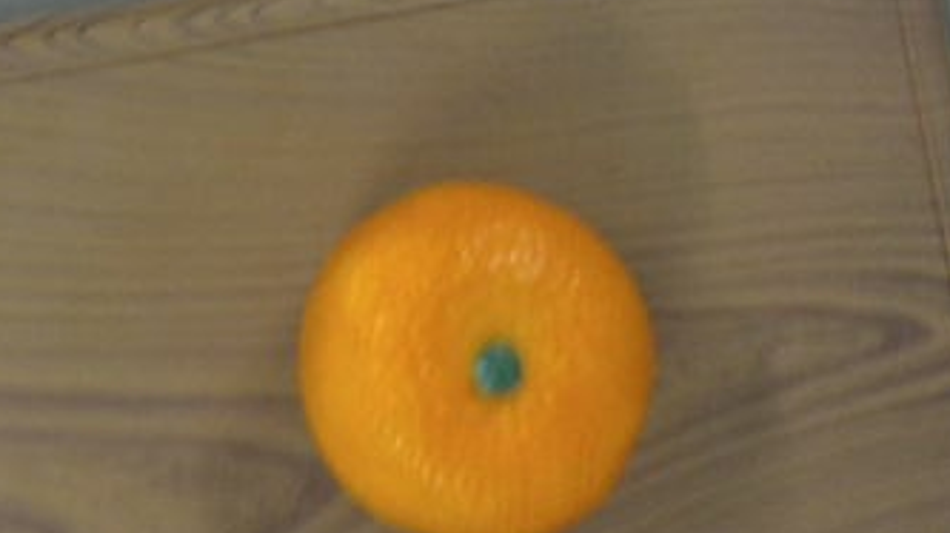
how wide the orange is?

0.068 metres

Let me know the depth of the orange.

0.247 metres

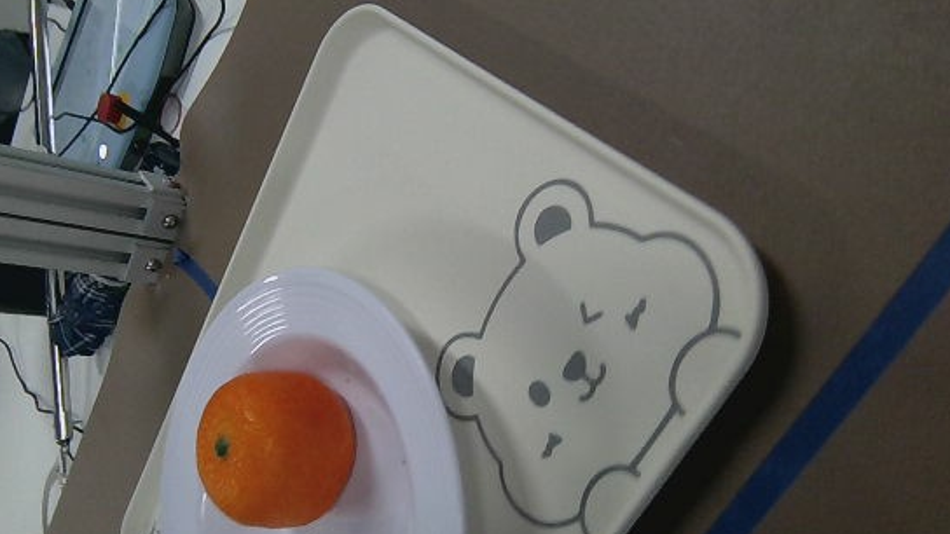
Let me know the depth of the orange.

0.337 metres

